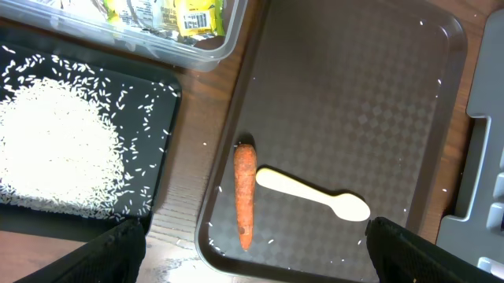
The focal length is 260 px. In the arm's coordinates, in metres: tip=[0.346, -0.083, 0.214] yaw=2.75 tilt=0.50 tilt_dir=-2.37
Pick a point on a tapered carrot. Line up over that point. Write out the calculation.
Tapered carrot: at (245, 192)
Where the gripper would land: (214, 168)
Offset right in the picture ≈ 0.034 m
Offset up in the picture ≈ -0.026 m
Picture right, in the arm's axes = (cos(yaw), sin(yaw)) = (cos(2.75), sin(2.75)) = (-0.924, 0.382)
Picture up, in the arm's axes = (-sin(yaw), cos(yaw)) = (-0.382, -0.924)
Move = offset right · picture right + offset up · picture up = 0.034 · (-0.924, 0.382) + (-0.026) · (-0.382, -0.924) = (-0.021, 0.037) m
Goal = tip + move = (0.346, -0.083) + (-0.021, 0.037) = (0.325, -0.046) m
Distance to move = √((-0.021)² + 0.037²) = 0.043 m
Lined up to begin with (within 0.02 m)? 0.043 ≥ 0.02, so no
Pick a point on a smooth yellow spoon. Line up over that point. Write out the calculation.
Smooth yellow spoon: at (311, 195)
Where the gripper would land: (214, 168)
Offset right in the picture ≈ 0.125 m
Offset up in the picture ≈ -0.035 m
Picture right, in the arm's axes = (cos(yaw), sin(yaw)) = (cos(2.75), sin(2.75)) = (-0.924, 0.382)
Picture up, in the arm's axes = (-sin(yaw), cos(yaw)) = (-0.382, -0.924)
Move = offset right · picture right + offset up · picture up = 0.125 · (-0.924, 0.382) + (-0.035) · (-0.382, -0.924) = (-0.102, 0.080) m
Goal = tip + move = (0.346, -0.083) + (-0.102, 0.080) = (0.244, -0.003) m
Distance to move = √((-0.102)² + 0.080²) = 0.130 m
Lined up to begin with (within 0.02 m)? 0.130 ≥ 0.02, so no
